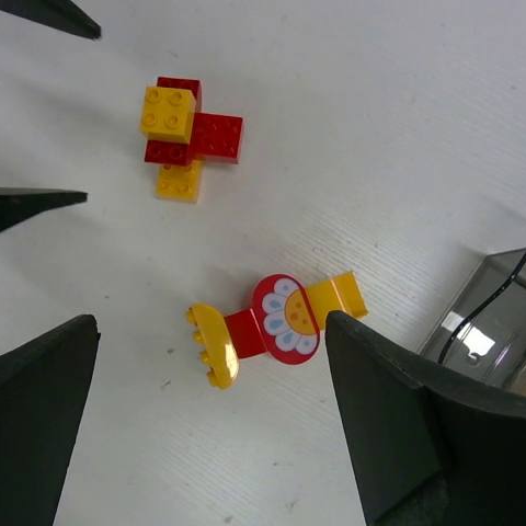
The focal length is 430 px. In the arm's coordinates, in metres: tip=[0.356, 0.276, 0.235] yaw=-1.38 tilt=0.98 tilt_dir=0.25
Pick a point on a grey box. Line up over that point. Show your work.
Grey box: at (503, 307)
Where the gripper would land: (237, 317)
Gap right in the image ≈ 0.206 m
Gap up in the image ≈ 0.005 m
Image right, in the arm's axes = (cos(yaw), sin(yaw)) = (cos(-1.38), sin(-1.38)) = (0.190, -0.982)
Image up, in the arm's axes = (-sin(yaw), cos(yaw)) = (0.982, 0.190)
Move = gap right × image right + gap up × image up = 0.206 × (0.190, -0.982) + 0.005 × (0.982, 0.190) = (0.044, -0.201) m
Target = tip + move = (0.356, 0.276) + (0.044, -0.201) = (0.400, 0.075) m
Distance to move = √(0.044² + (-0.201)²) = 0.206 m
Lined up before moving (within 0.02 m)? 0.206 ≥ 0.02, so no
